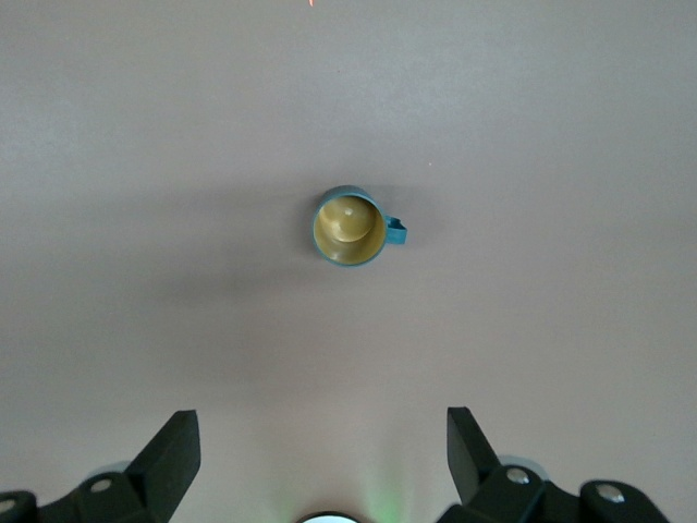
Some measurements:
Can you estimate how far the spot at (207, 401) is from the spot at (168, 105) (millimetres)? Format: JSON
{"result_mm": 410}
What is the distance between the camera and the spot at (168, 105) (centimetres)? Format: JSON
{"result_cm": 50}
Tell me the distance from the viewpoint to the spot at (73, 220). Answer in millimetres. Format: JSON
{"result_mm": 539}
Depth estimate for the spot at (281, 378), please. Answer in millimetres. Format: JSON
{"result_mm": 609}
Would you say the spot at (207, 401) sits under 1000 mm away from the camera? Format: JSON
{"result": true}
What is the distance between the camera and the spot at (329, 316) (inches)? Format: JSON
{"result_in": 23}
